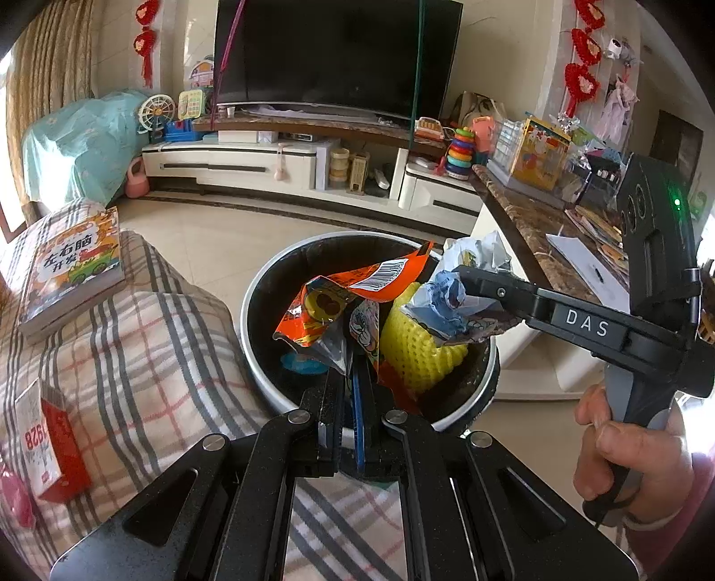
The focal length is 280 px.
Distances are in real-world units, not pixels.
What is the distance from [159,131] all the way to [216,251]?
1.043m

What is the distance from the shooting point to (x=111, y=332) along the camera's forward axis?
174 mm

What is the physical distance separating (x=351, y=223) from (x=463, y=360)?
112.6cm

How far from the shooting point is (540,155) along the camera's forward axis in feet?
1.920

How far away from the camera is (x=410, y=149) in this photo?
106.9 cm

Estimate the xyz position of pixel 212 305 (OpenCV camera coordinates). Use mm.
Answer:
(-126, 10, 243)

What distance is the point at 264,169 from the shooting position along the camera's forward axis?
1.204 m

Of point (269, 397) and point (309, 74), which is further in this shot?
point (309, 74)

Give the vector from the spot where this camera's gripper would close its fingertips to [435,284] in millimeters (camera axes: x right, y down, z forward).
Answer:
(55, -40, 31)

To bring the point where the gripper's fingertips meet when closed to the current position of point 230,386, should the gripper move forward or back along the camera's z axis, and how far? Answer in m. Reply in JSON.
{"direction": "forward", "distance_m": 0.037}

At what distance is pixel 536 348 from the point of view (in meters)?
0.703

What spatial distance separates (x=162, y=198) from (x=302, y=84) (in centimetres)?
104.7

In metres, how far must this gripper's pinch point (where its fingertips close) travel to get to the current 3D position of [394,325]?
0.126

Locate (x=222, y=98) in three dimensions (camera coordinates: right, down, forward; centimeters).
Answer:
(-65.7, -105.9, 111.0)

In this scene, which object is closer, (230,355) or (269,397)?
(269,397)

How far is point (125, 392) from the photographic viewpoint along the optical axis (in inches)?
5.64

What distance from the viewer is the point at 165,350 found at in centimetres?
17.2

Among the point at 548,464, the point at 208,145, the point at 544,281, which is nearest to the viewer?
the point at 544,281

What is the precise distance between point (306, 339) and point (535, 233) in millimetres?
612

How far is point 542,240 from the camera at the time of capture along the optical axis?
0.473 metres

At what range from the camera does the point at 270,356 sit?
0.204m

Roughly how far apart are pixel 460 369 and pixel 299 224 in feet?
3.739

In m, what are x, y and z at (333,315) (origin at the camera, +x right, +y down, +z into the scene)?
(-0.004, 0.007, 0.097)

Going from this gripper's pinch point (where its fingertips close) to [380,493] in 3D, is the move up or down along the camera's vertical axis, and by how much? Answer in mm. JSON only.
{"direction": "down", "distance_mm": 90}

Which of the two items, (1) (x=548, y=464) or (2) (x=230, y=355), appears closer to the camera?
(2) (x=230, y=355)

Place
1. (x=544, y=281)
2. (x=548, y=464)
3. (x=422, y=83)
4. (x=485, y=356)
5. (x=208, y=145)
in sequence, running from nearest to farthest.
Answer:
(x=485, y=356)
(x=544, y=281)
(x=548, y=464)
(x=422, y=83)
(x=208, y=145)

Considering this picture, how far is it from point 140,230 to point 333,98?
1176 millimetres
